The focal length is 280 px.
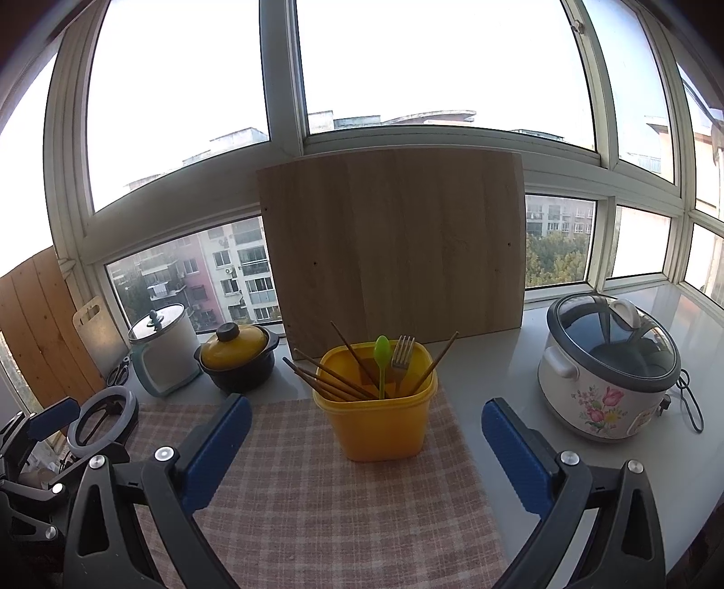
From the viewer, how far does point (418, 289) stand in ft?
1.84

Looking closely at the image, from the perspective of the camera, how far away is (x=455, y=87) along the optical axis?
47.1cm

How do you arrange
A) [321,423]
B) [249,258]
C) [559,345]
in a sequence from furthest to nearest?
[249,258], [321,423], [559,345]

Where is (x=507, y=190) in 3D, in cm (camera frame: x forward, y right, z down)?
(49.1, 30.3, -26.2)

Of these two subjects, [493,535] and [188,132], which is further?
[188,132]

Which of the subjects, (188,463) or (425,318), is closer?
(188,463)

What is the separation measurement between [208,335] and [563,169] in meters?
1.05

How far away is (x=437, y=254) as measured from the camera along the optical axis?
1.759 feet

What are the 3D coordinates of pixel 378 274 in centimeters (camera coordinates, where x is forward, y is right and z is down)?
(54.6, 2.9, -8.0)

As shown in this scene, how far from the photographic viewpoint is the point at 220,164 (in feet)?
1.52

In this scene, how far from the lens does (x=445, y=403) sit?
1.441ft

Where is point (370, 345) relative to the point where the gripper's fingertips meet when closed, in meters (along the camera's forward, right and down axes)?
(0.254, 0.007, 0.006)

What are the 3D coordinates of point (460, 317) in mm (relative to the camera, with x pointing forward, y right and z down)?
(591, 214, 7)

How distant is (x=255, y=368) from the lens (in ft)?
1.65

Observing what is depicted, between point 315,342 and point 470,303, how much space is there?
1.150 ft

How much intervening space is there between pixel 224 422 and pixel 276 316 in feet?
2.19

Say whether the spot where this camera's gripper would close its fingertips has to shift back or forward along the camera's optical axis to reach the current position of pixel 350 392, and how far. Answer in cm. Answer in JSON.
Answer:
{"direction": "forward", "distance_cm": 22.4}

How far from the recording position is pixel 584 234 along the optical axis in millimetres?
654

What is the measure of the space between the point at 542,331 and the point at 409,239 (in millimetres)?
404

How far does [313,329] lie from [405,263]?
0.23m

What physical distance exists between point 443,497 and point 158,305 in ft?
2.83

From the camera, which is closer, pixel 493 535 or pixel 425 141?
pixel 493 535

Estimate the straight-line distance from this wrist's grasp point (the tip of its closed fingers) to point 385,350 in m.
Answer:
0.24

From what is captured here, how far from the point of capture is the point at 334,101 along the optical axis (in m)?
0.48

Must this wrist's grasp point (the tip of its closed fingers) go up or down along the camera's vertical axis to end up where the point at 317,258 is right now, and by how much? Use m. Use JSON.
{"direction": "up", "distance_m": 0.146}

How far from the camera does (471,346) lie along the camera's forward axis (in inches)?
22.73

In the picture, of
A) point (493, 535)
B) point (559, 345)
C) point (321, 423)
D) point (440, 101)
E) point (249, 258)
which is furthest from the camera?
point (249, 258)
